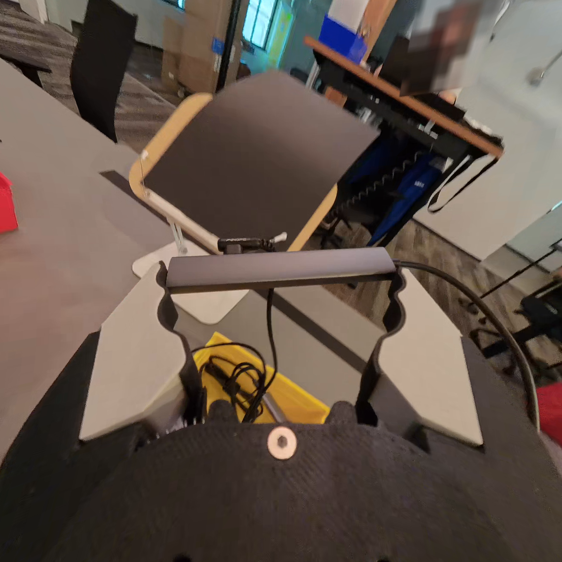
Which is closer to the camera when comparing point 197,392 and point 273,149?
point 197,392

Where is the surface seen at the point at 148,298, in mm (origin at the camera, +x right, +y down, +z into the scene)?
(-54, 7, 96)

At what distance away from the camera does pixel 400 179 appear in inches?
69.39

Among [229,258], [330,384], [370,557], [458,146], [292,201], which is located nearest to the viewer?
[370,557]

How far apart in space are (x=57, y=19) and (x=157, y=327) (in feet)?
19.594

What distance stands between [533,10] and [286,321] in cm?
466.9

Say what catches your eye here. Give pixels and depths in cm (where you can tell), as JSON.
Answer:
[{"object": "black plug", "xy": [234, 243], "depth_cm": 13.6}, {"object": "yellow bin", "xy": [291, 398], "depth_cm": 37.1}, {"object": "thin black cable", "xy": [270, 319]}, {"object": "tilted dark-topped board", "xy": [252, 164], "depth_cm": 42.5}, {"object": "dark grey hub", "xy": [279, 269], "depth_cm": 12.4}]

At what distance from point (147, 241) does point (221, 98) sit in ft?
1.145

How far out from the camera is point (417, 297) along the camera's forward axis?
0.324ft

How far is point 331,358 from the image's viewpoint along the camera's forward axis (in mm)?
553

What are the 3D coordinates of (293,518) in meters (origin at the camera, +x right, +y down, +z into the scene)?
(0.002, 0.040, 0.040)

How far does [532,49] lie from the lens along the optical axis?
275.6cm

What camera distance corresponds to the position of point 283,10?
4.166 meters

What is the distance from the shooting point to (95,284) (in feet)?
1.466

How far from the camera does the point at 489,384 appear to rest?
0.216ft

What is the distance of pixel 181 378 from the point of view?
67 mm

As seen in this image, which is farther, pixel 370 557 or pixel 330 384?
pixel 330 384

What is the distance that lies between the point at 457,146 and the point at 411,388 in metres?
1.660
